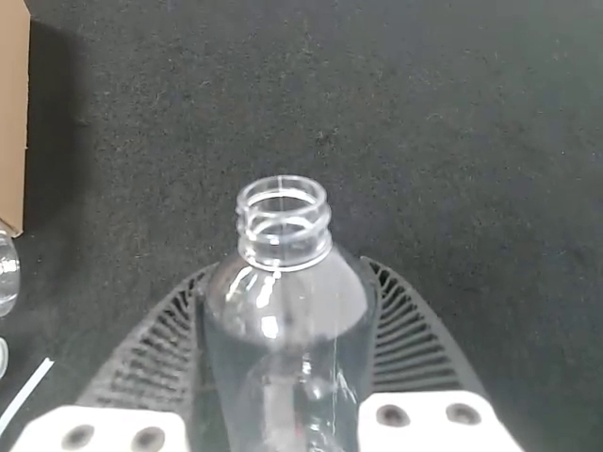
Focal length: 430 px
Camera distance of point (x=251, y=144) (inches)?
9.1 inches
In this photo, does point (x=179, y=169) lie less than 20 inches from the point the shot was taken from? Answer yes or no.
yes
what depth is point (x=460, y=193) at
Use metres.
0.227 metres
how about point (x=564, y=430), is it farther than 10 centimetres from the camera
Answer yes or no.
yes
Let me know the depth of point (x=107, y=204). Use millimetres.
211 millimetres
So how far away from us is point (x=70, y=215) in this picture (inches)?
8.2 inches
